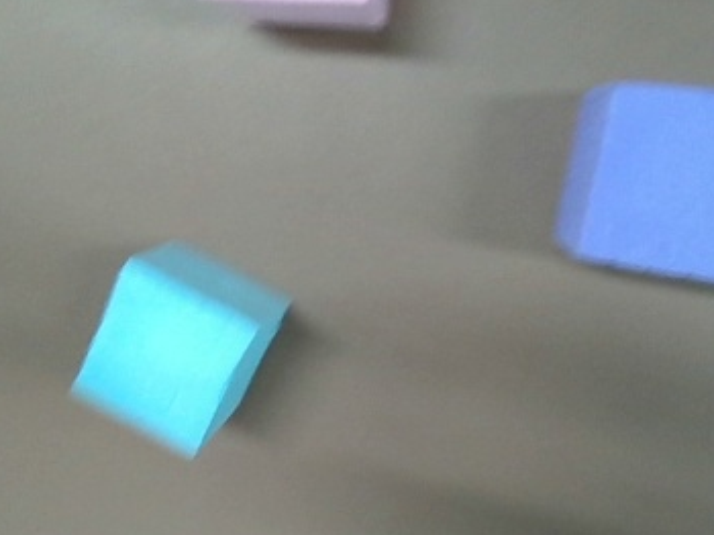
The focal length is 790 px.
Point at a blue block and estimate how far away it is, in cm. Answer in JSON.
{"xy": [686, 172], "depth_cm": 25.4}
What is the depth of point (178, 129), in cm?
35.8
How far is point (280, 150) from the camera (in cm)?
34.9
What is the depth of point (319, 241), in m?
0.354
